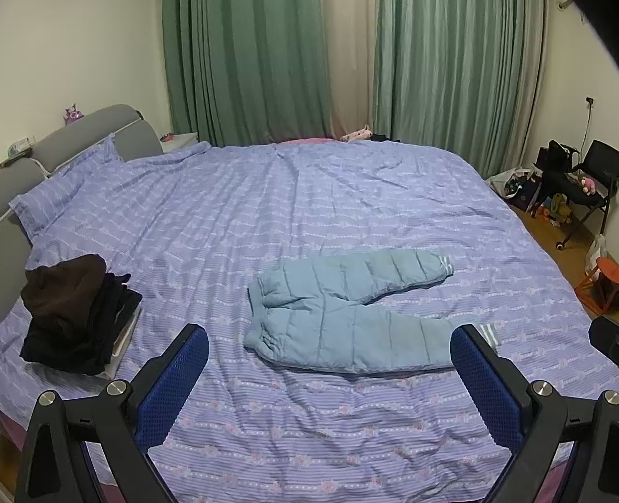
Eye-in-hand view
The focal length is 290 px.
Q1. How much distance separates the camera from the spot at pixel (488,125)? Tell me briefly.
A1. I'd estimate 197 centimetres.

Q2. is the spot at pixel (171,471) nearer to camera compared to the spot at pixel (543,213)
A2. Yes.

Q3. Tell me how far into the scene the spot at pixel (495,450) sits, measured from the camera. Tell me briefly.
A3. 34 centimetres or so.

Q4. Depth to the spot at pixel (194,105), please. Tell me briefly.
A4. I'd estimate 207 centimetres.

